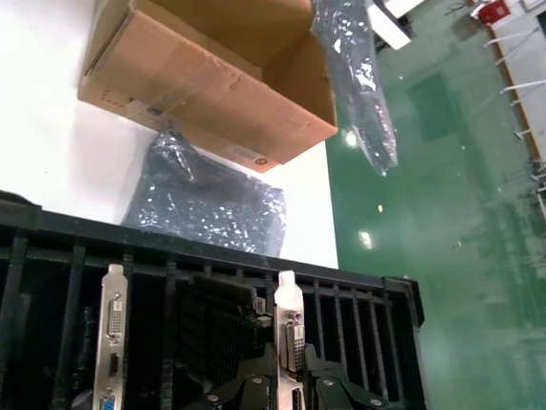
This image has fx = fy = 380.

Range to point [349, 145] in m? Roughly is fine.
2.49m.

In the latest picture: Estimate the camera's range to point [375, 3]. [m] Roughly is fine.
2.88m.

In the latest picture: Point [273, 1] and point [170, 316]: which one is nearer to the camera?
Point [170, 316].

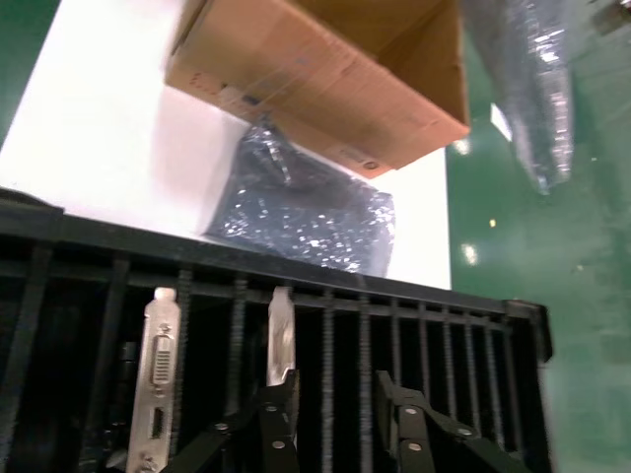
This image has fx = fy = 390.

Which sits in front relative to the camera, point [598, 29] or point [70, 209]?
Point [70, 209].

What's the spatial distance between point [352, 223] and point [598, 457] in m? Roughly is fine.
3.13m.

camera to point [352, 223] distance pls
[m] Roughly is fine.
0.50m.

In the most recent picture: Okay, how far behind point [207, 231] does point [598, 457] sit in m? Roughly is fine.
2.16m.

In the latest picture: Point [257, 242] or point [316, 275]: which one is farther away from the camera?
Point [257, 242].

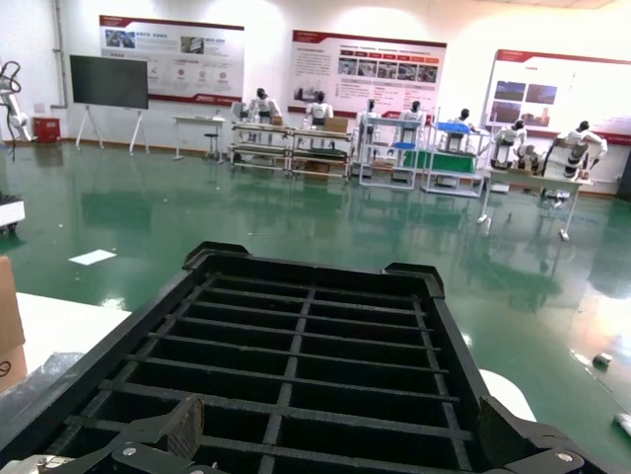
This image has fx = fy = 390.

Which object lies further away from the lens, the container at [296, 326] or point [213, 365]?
The container at [296, 326].

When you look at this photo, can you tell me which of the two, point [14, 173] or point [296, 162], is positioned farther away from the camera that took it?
Point [296, 162].

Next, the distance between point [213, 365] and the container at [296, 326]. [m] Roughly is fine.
0.10m.

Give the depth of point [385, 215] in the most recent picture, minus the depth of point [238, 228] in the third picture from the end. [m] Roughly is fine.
4.22m.

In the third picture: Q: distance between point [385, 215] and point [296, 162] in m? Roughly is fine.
2.20m.

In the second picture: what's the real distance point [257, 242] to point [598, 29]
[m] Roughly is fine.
6.27m.

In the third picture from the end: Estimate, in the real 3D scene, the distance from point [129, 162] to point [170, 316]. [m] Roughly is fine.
0.25m.

